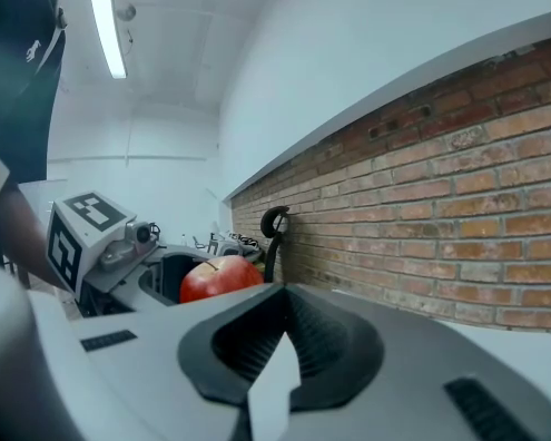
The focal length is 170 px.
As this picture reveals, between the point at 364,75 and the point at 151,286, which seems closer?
the point at 151,286

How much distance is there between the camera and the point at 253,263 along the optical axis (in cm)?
128.6

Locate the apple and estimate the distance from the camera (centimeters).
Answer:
(223, 278), 13.8 centimeters

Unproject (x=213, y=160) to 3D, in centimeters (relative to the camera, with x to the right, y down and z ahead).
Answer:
(-96.0, -88.5, 241.7)

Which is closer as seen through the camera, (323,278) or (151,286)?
(151,286)

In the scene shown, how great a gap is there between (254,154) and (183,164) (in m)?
1.64

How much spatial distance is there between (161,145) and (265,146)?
199.4 cm

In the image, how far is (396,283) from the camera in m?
0.46

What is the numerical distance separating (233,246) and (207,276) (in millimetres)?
1058

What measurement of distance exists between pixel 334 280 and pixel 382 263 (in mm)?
264

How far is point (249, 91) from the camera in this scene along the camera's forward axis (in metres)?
1.16

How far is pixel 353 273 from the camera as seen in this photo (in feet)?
2.04

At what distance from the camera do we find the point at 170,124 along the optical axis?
2.09 m

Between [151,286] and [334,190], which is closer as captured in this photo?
[151,286]

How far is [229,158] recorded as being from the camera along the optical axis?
1.76 m

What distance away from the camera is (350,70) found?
0.38m

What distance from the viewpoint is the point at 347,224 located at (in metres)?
0.63

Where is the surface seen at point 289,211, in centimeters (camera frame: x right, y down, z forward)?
(8.7, -5.7, 101.5)
